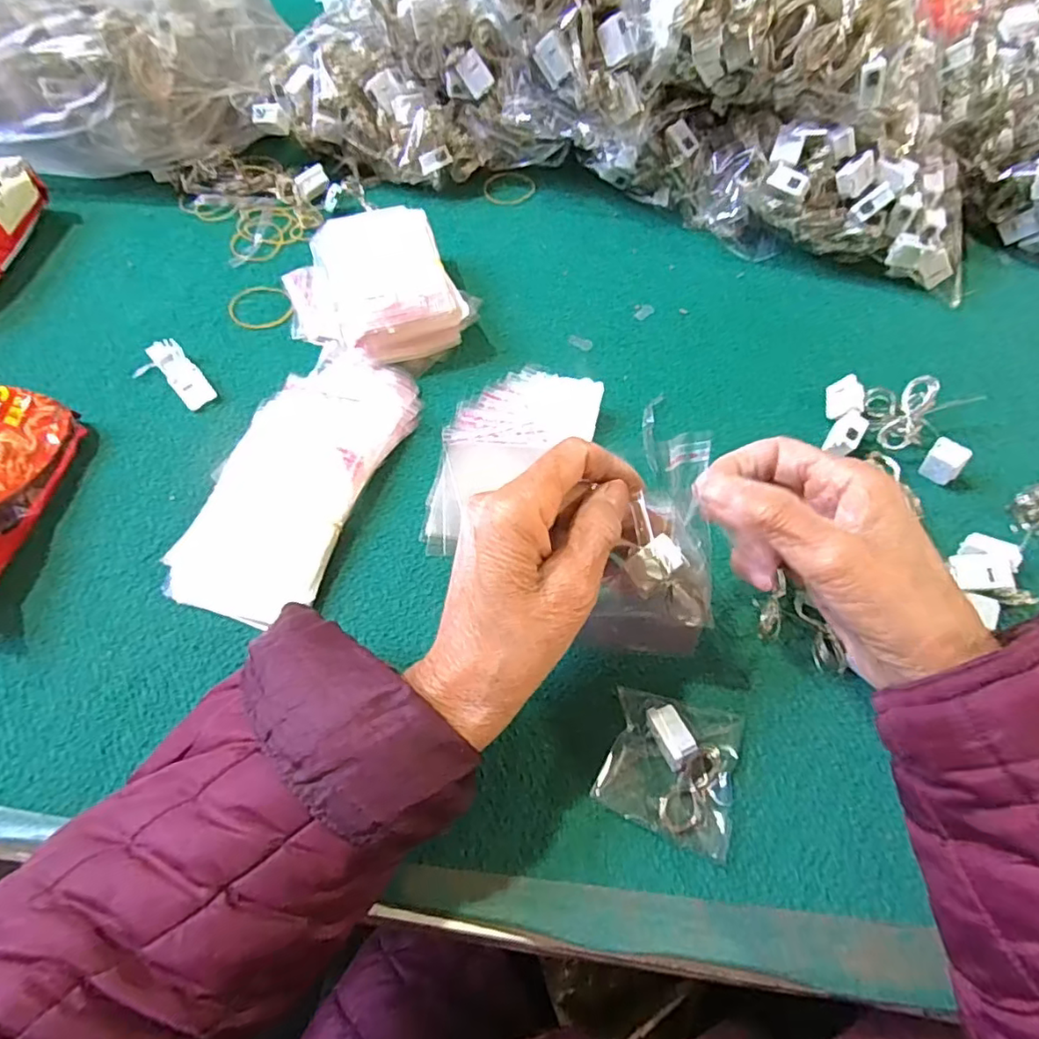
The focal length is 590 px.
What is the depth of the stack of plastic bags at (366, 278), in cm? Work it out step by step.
Endpoints: (291, 303), (472, 303)
True size ≈ 12.6 cm
Size in pixels = 472 − 291 = 181 px
Distance = focal length × true size / size in pixels = 590 × 12.6 / 181 = 41.1 cm
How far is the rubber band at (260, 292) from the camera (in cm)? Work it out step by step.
Endpoints: (227, 310), (293, 310)
True size ≈ 4.8 cm
Size in pixels = 293 − 227 = 66 px
Distance = focal length × true size / size in pixels = 590 × 4.8 / 66 = 42.9 cm
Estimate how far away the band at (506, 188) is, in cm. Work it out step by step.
Endpoints: (482, 188), (536, 188)
True size ≈ 4.6 cm
Size in pixels = 536 − 482 = 54 px
Distance = focal length × true size / size in pixels = 590 × 4.6 / 54 = 50.3 cm
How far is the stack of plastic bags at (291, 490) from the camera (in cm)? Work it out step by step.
Endpoints: (378, 365), (218, 615)
True size ≈ 17.8 cm
Size in pixels = √((378 − 218)² + (615 − 365)²) = 297 px
Distance = focal length × true size / size in pixels = 590 × 17.8 / 297 = 35.4 cm
